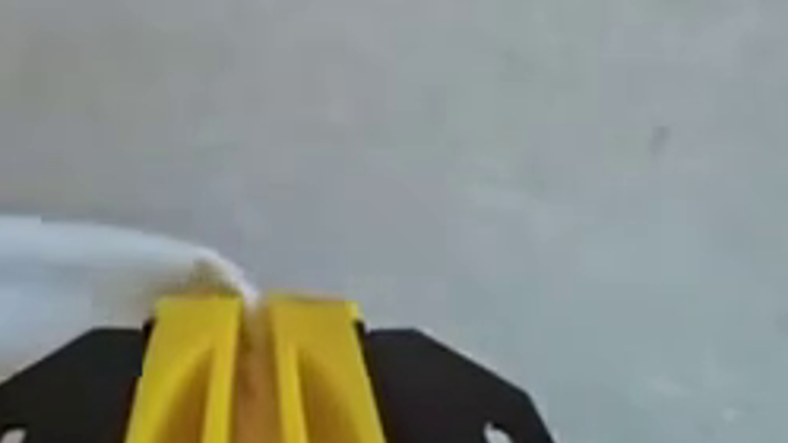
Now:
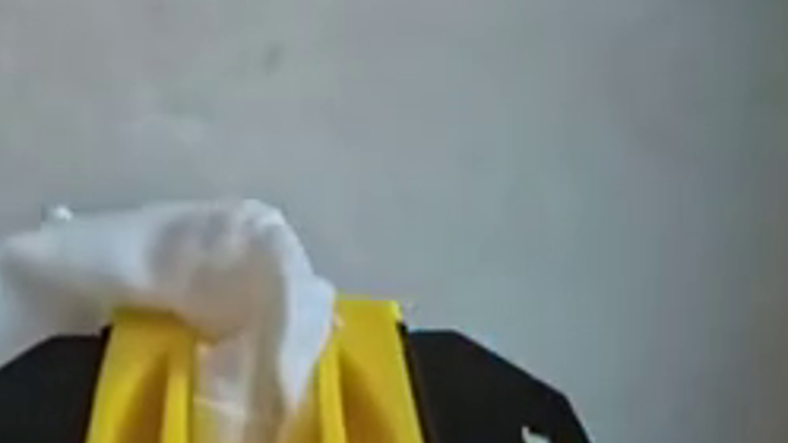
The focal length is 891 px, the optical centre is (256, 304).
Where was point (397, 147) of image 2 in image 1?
out of view
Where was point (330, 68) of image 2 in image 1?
[722, 152]
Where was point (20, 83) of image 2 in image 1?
[351, 145]
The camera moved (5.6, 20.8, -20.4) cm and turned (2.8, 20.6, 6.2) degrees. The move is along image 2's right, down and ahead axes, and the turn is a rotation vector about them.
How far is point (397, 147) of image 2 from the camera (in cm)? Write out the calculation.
Match in image 1: out of view, so can't triangulate
Depth: about 153.7 cm
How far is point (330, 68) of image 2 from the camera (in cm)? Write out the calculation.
Match in image 1: (722, 152)
Lens distortion: too large to triangulate
Depth: about 148.7 cm
